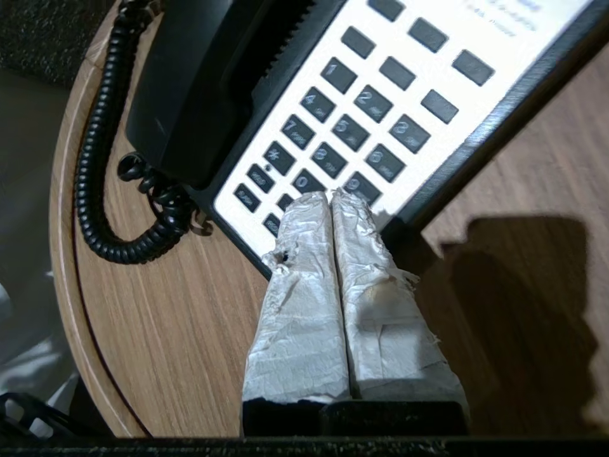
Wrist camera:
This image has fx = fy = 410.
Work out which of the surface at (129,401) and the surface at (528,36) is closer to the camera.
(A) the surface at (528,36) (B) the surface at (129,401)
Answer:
(A) the surface at (528,36)
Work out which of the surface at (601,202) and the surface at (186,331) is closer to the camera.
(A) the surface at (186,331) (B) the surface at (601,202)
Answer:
(B) the surface at (601,202)
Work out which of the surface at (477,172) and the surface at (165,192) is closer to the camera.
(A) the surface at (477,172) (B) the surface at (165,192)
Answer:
(A) the surface at (477,172)
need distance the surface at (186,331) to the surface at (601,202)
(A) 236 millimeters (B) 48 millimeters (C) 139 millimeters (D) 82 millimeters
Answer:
(A) 236 millimeters
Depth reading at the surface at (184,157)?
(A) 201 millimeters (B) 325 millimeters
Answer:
(A) 201 millimeters
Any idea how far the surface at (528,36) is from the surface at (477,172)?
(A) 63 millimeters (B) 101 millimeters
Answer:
(A) 63 millimeters
